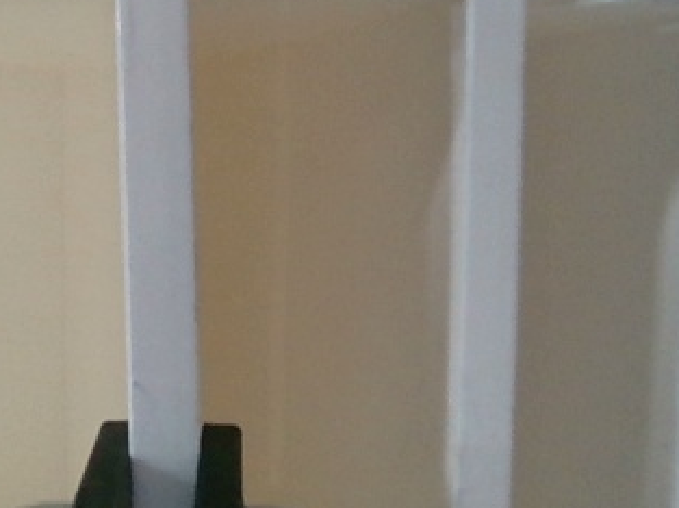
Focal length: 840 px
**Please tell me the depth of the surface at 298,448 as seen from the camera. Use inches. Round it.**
9

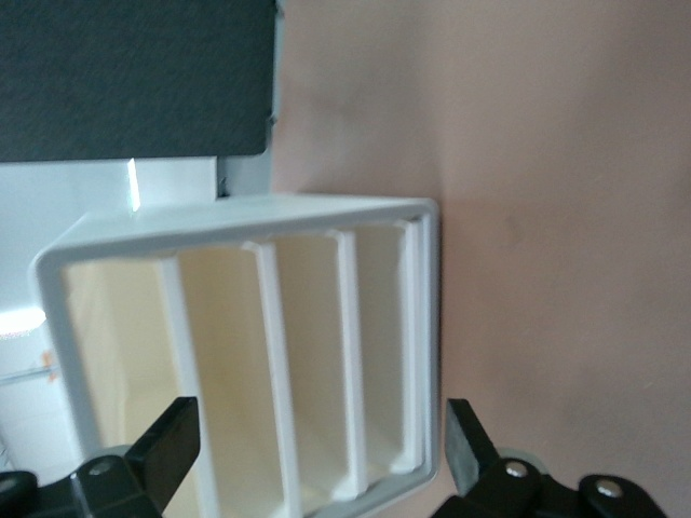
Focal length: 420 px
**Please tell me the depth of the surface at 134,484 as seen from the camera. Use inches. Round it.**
4

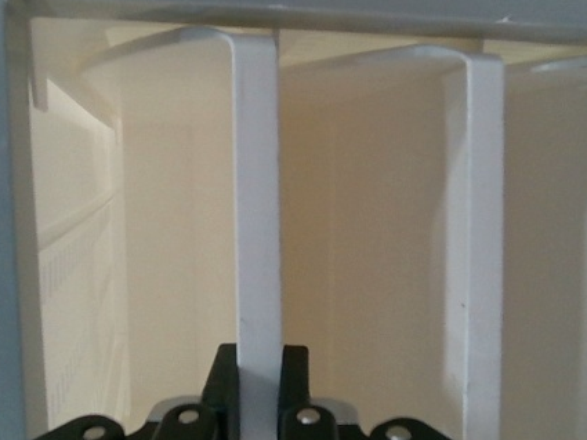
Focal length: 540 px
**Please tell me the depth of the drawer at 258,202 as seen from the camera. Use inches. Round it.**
5

